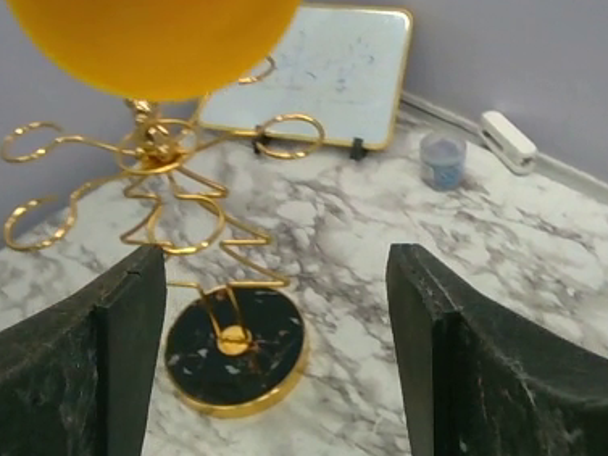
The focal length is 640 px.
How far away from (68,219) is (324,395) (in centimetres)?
39.7

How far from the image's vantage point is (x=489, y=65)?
0.835m

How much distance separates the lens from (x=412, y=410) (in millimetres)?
128

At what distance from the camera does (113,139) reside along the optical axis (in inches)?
37.05

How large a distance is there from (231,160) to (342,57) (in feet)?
0.717

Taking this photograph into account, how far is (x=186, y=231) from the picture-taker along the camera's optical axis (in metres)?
0.834

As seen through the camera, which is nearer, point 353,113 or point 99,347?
point 99,347

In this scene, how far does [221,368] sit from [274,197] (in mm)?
270

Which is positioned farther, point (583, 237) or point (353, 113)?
point (353, 113)

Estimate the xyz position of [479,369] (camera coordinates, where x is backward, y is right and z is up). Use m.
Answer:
(-0.082, 0.022, -0.018)

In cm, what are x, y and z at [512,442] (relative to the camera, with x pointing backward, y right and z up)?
(-6.9, 2.2, -2.3)

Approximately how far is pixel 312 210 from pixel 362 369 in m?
0.240

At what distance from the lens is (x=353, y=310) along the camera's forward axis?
71.5 cm

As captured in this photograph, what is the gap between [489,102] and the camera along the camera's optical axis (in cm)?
87.3

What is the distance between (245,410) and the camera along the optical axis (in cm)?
63.6

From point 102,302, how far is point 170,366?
589 mm

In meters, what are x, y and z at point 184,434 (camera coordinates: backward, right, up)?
(-0.641, -0.117, -0.202)

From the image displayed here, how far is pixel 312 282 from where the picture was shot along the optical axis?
0.747 m

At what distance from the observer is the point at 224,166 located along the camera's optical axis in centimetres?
90.9

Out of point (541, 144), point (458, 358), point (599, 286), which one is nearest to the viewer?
point (458, 358)

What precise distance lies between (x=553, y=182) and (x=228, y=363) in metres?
0.465

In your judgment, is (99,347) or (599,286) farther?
(599,286)

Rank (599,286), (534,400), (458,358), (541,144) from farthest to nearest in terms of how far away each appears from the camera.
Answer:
(541,144) → (599,286) → (458,358) → (534,400)
